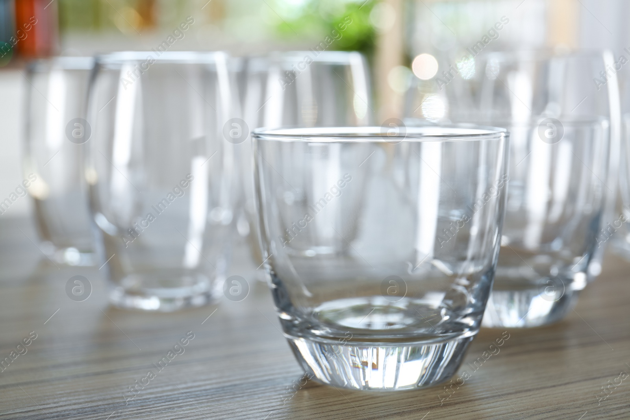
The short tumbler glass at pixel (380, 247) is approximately 0.086 m in width.
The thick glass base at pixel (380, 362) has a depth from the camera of 0.349 m.
